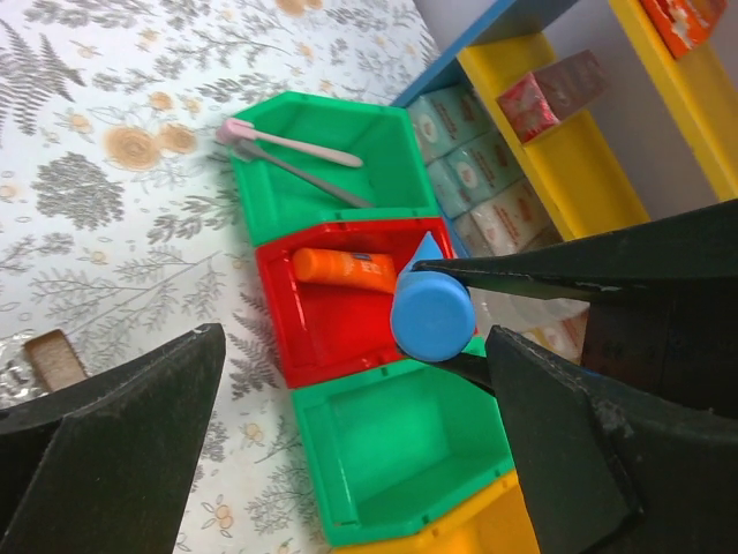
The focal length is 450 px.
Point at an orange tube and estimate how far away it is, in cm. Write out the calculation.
Pixel: (341, 267)
Endpoints: (341, 286), (346, 252)
Size in the image = √((346 − 341)² + (286 − 252)²) = 34 px
True size ≈ 3.1 cm
Distance = focal length × true size ÷ size in the image = 450 × 3.1 ÷ 34 = 41.0 cm
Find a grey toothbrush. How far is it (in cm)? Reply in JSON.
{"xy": [300, 169], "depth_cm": 42.0}
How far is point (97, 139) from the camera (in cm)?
35.9
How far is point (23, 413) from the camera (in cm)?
7.6
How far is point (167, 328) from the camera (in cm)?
34.7
